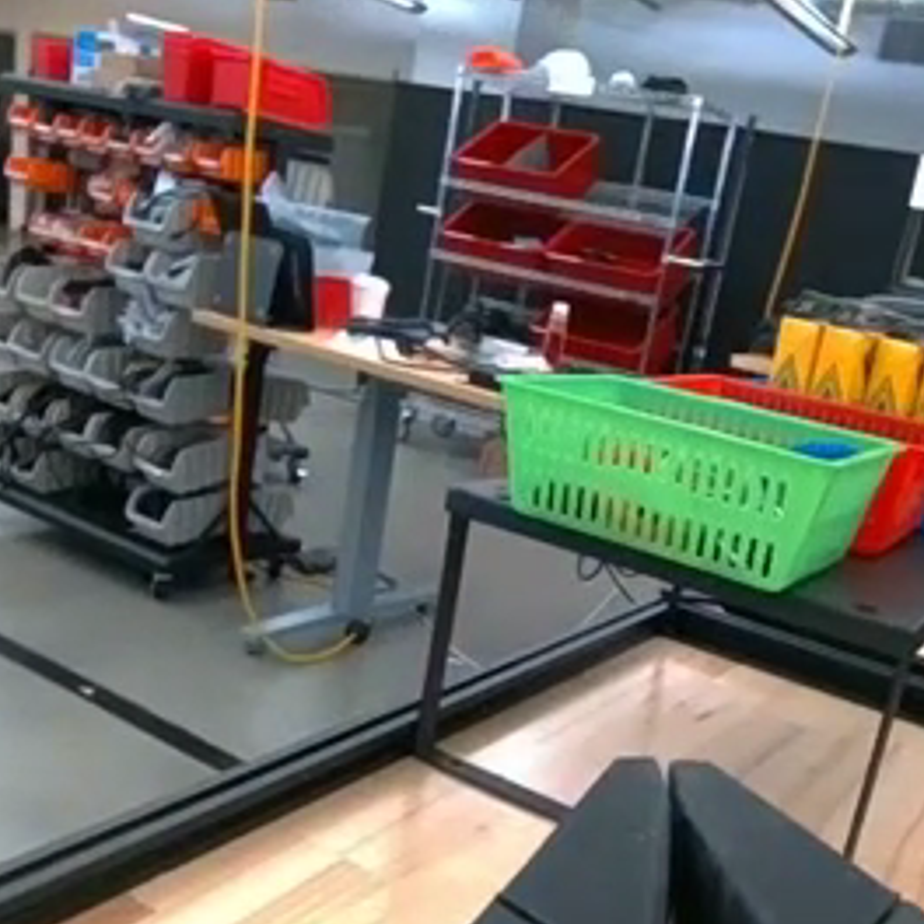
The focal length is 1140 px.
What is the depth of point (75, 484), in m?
3.156
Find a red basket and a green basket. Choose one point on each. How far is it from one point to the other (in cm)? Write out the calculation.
Red basket: pixel (491, 155), depth: about 494.5 cm
Green basket: pixel (652, 467), depth: about 45.0 cm
Difference across the image: about 201.3 cm
Depth difference = 494.5 - 45.0 = 449.5 cm
Straight-line distance = sqrt(difference across the image^2 + depth difference^2) = sqrt(201.3^2 + 449.5^2) = 492.5 cm
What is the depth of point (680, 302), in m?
5.057
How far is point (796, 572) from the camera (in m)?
0.449
